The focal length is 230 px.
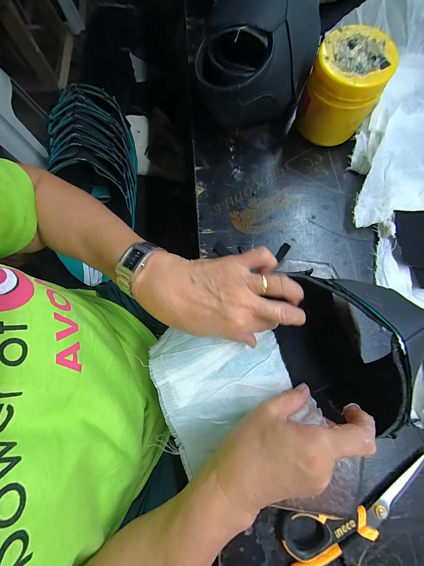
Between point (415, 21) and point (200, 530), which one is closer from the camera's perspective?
point (200, 530)

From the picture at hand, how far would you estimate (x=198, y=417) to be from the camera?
25.3 cm

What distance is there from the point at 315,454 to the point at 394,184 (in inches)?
13.20

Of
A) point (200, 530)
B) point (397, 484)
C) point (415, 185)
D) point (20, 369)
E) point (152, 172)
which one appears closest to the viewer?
point (20, 369)

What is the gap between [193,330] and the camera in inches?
8.16

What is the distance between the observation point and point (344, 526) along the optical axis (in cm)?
24.4

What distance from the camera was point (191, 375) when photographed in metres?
0.267

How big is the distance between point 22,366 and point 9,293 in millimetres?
58

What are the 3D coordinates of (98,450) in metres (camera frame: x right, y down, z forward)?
(-0.102, 0.151, 0.208)

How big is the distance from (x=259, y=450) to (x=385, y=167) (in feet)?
1.200

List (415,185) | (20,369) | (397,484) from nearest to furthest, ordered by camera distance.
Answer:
(20,369), (397,484), (415,185)

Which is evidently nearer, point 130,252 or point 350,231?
point 130,252

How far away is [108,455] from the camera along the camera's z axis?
0.220m

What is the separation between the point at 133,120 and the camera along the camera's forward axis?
2.100 feet

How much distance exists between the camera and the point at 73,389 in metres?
0.197

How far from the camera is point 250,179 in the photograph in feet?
1.131

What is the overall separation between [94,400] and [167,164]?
1.932 ft

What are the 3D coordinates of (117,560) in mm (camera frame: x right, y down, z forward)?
(-79, 233, 195)

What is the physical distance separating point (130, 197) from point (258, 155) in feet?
1.003

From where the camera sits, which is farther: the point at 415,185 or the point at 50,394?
the point at 415,185

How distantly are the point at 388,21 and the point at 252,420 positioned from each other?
548mm

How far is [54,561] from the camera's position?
0.152 meters

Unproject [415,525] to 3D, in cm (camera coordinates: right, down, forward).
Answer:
(22.1, 26.3, 25.2)
